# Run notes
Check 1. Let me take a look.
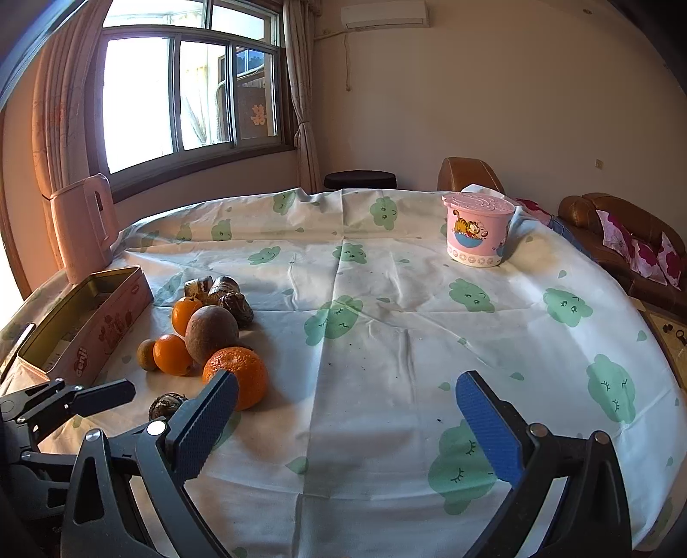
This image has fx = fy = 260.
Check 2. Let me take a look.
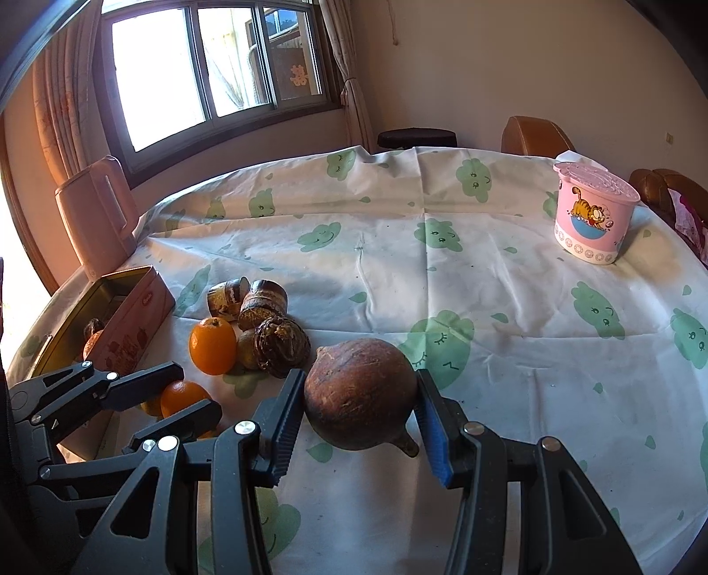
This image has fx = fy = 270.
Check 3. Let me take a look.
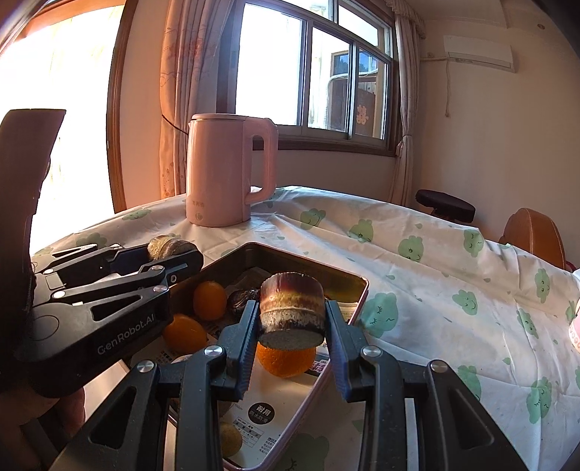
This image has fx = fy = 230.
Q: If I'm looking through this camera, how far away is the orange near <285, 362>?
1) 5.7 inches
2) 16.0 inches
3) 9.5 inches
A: 1
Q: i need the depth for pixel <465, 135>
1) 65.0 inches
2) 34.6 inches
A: 1
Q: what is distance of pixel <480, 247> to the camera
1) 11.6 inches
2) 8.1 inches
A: 1
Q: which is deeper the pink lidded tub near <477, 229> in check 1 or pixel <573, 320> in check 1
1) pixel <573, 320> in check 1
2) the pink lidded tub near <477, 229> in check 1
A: 2
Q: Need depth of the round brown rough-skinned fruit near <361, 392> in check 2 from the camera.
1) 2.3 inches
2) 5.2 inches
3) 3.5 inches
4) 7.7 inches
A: 3
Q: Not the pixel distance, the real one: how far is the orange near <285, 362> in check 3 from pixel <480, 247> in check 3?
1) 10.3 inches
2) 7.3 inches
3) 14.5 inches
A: 3
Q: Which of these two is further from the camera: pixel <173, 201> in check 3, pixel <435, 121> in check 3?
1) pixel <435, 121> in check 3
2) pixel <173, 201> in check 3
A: 1
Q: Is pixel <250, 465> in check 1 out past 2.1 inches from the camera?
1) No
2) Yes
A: 2
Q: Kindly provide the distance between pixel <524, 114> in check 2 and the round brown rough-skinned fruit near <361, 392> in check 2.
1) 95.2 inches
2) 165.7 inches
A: 1
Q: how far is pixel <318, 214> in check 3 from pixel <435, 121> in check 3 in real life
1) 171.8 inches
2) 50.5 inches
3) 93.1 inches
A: 3
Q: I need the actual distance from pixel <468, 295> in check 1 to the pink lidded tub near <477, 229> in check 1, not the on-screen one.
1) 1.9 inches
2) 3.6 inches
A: 2
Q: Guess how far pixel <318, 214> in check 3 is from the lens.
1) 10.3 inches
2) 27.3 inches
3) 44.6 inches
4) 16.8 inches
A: 4
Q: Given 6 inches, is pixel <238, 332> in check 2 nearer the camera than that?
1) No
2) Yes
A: 1
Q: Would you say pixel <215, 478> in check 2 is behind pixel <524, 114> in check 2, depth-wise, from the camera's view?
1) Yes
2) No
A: 2
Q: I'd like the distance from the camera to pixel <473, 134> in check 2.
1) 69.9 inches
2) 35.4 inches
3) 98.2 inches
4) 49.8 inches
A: 1
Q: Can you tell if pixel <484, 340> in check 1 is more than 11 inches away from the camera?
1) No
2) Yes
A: 1
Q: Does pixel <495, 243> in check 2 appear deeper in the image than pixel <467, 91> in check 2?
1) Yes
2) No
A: 2
